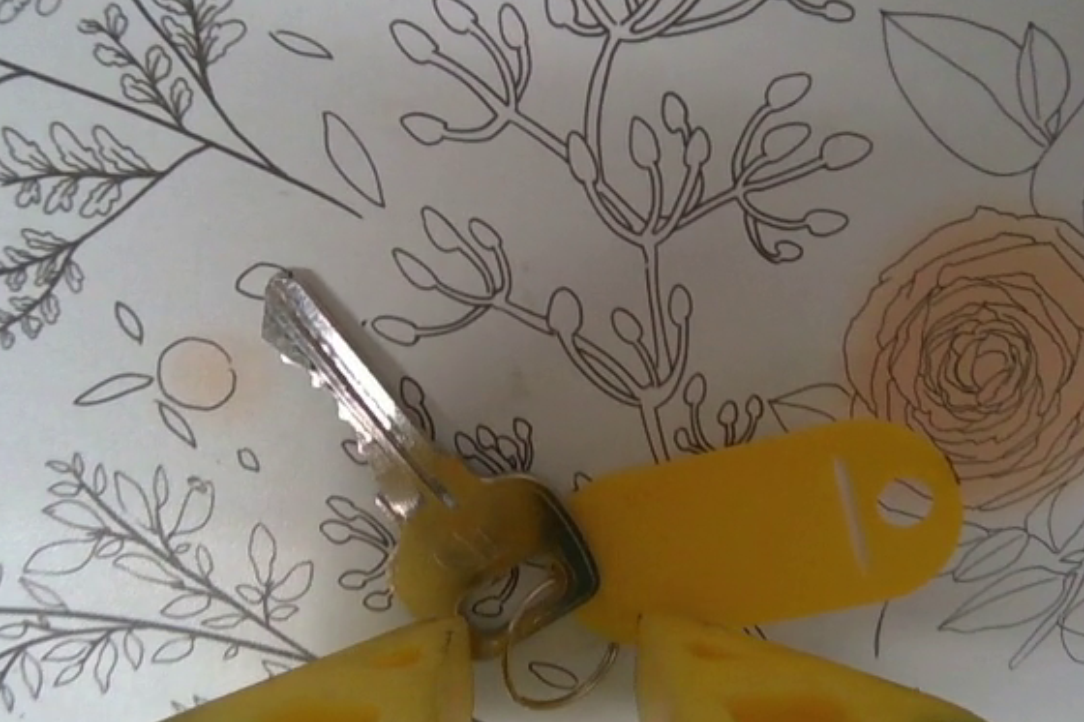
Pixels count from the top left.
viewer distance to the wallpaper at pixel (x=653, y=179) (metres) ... 0.087
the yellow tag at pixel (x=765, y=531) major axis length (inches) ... 1.9
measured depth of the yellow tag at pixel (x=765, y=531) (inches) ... 3.8
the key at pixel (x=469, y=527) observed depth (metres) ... 0.093
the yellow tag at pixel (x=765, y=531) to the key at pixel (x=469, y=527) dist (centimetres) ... 3.7
